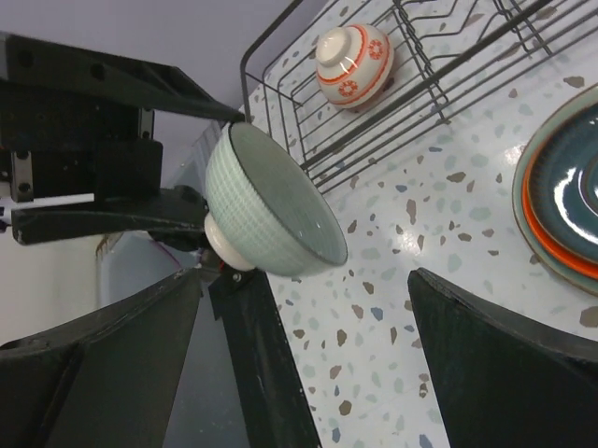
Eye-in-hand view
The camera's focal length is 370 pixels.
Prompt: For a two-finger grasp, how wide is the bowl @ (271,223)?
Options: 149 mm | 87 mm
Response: 87 mm

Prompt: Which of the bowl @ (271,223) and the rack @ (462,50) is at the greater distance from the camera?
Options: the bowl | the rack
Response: the rack

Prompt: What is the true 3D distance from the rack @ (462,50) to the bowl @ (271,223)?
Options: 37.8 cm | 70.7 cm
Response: 37.8 cm

